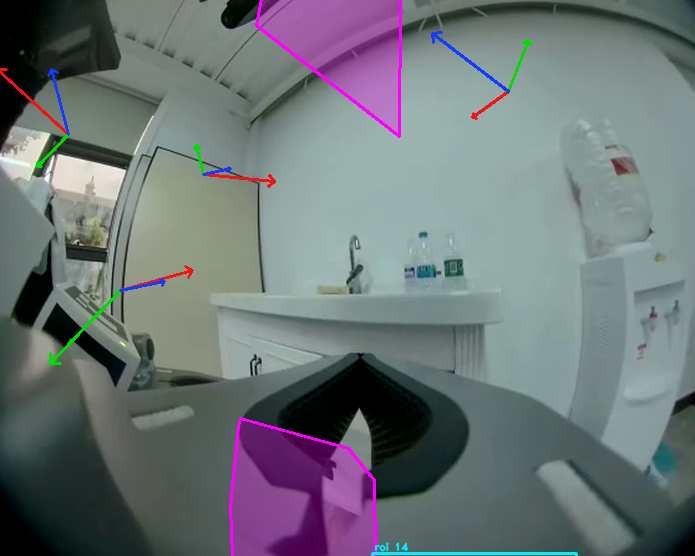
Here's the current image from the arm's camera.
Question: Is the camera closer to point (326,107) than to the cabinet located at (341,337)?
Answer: No.

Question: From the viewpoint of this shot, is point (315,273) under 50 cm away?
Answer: No.

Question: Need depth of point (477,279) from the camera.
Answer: The camera is 60.6 cm from point (477,279).

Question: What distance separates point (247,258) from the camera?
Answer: Roughly 132.5 cm from the viewpoint.

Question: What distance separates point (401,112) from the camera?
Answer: Depth: 77.8 cm.

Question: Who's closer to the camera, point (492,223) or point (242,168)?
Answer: Pretty sure it's point (492,223).

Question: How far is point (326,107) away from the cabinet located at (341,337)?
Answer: About 155.3 cm.

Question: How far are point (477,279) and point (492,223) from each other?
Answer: Around 22.4 cm.

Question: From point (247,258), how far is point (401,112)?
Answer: Best guess: 138.2 cm.

